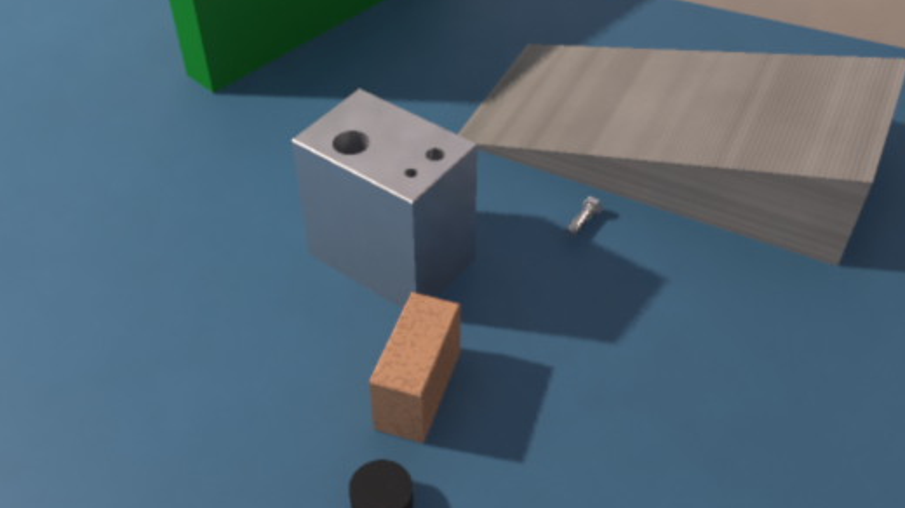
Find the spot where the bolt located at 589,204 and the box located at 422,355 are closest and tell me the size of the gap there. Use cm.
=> 9.1
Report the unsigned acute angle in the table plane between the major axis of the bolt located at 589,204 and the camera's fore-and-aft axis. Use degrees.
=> 34
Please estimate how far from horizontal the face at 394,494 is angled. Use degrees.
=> 0
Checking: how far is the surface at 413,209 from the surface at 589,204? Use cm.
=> 12.7
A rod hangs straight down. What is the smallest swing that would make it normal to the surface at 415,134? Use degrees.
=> 0
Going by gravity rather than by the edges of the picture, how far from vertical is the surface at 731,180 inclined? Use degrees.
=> 0
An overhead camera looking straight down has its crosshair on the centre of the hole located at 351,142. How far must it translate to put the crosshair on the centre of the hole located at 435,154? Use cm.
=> 3.8
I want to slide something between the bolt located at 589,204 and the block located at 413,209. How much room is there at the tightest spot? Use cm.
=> 4.8
